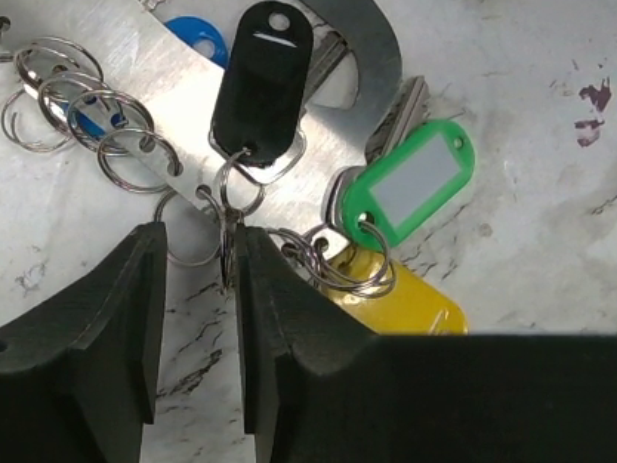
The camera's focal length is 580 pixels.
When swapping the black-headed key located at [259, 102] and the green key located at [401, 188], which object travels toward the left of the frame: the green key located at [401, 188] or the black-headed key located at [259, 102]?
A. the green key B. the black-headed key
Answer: A
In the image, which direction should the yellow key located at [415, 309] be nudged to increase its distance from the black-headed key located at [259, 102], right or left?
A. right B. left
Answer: A
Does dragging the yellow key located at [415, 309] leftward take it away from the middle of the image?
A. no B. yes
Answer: A
